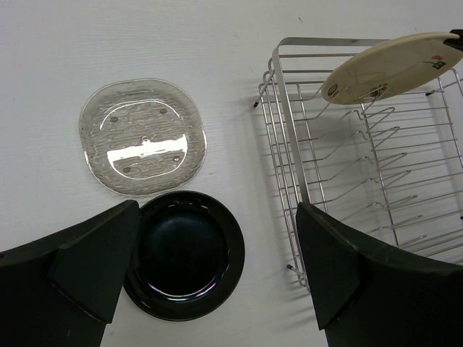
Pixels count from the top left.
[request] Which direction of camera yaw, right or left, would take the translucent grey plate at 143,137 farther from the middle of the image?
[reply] right
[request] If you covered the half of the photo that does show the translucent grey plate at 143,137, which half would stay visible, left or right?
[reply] right
